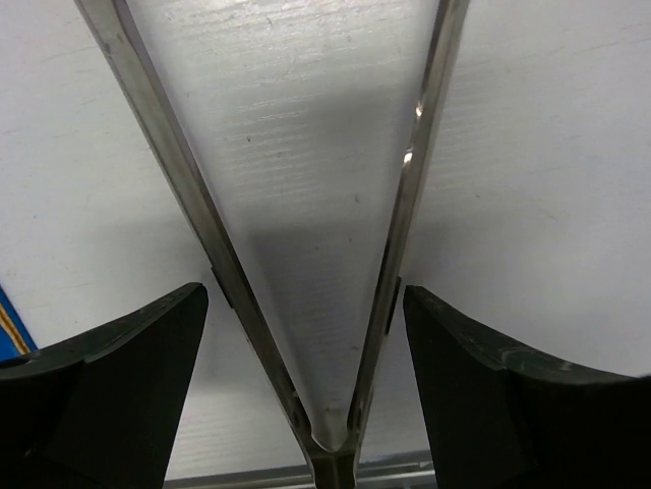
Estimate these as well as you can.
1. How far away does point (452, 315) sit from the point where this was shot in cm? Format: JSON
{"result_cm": 10.9}
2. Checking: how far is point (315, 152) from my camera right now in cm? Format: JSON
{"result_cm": 13.2}
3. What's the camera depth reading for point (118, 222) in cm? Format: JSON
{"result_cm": 14.4}
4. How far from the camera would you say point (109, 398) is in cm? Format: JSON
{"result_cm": 8.3}
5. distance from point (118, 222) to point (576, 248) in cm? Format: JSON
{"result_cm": 16.7}
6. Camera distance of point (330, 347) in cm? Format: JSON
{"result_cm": 16.8}
